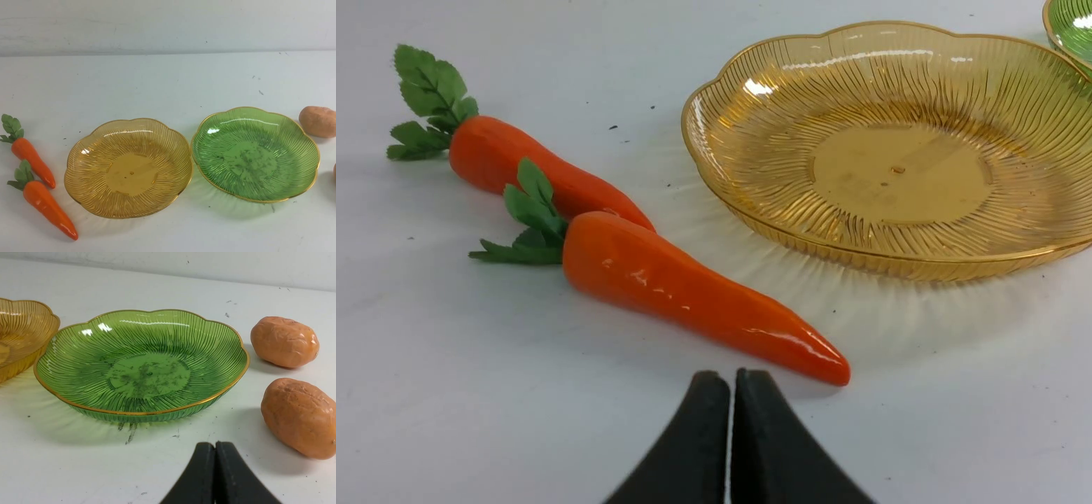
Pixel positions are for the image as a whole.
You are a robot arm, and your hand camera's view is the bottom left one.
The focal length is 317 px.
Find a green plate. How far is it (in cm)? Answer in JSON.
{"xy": [78, 357], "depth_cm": 41.2}
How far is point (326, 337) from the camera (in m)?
0.524
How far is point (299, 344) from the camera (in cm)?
40.3
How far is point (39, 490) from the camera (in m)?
0.268
